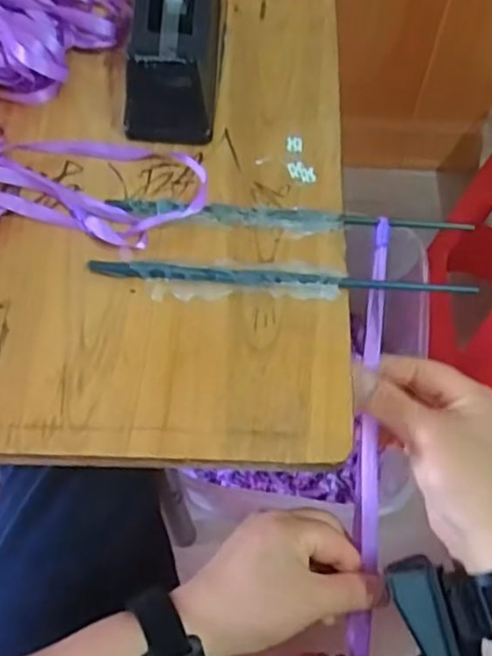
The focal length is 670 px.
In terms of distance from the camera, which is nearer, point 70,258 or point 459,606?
point 459,606

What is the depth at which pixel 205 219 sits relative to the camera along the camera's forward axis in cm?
42.6

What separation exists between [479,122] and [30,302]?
1.13 m

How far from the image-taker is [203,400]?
373mm

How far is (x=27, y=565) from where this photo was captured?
0.50 metres

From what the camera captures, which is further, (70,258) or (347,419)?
(70,258)

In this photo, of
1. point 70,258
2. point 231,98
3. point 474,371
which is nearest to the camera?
point 70,258

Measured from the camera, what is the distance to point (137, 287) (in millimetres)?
406

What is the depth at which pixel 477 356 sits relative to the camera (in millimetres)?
900

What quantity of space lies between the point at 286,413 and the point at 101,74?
294 mm

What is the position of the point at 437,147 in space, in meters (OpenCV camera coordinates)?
(0.392, -0.369, 1.352)

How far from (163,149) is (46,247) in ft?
0.34

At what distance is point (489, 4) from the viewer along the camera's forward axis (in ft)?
3.49

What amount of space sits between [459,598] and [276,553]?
10.6 centimetres

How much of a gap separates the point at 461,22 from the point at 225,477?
830 millimetres

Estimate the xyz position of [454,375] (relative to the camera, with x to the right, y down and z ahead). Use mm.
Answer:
(127, 29, 401)

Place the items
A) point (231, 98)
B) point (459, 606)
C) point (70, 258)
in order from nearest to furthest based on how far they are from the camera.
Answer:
point (459, 606) → point (70, 258) → point (231, 98)

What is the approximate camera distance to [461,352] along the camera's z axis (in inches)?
36.18

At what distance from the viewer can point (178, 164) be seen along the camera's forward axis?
1.477 feet

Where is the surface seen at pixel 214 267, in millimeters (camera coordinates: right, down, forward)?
(-19, -37, 409)

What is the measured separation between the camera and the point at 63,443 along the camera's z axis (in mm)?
360
